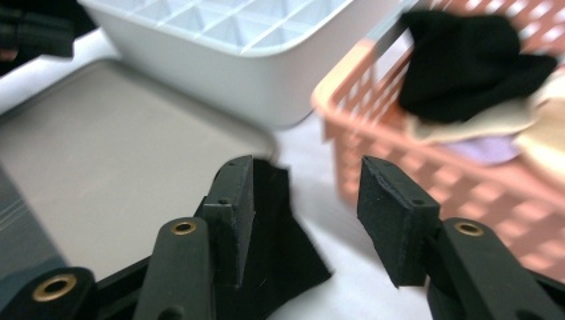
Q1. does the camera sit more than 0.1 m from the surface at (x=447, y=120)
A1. Yep.

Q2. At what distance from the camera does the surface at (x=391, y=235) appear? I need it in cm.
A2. 8 cm.

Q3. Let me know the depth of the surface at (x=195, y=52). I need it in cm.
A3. 23 cm.

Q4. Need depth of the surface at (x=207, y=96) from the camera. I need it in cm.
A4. 28 cm.

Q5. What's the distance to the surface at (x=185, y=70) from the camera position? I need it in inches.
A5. 10 in.

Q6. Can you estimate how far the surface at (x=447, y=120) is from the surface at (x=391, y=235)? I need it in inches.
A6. 6 in.

